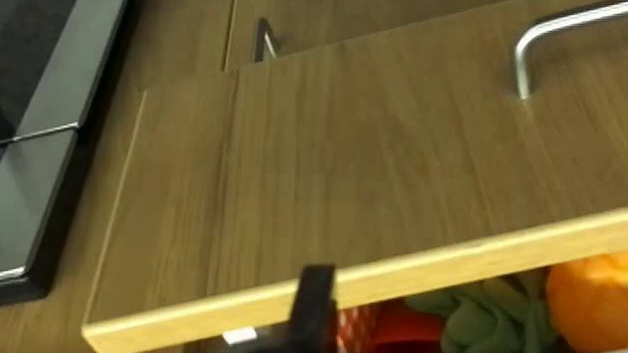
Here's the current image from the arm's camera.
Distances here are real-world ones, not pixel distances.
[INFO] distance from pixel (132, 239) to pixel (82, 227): 16.1 cm
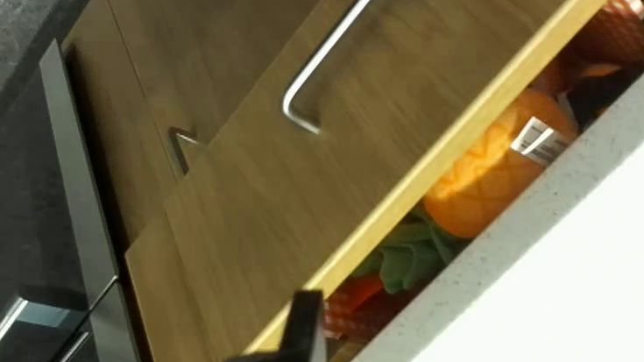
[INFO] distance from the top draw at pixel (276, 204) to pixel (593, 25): 21.1 cm
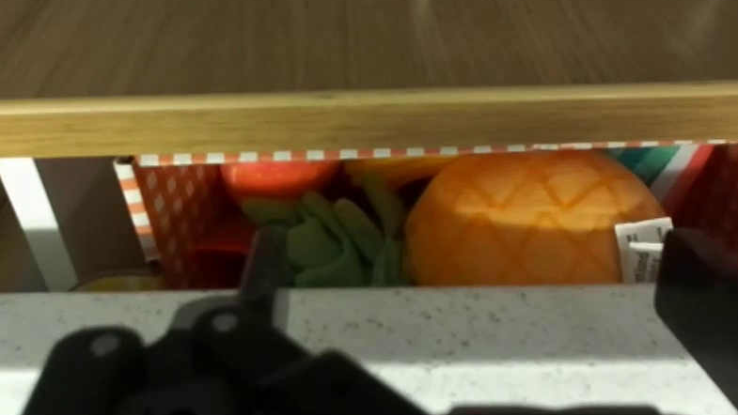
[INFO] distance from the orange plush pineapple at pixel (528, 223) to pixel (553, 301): 4.5 cm
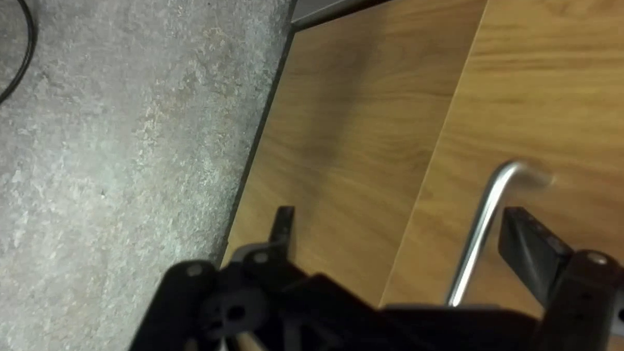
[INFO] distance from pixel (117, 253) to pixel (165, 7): 53.9 cm
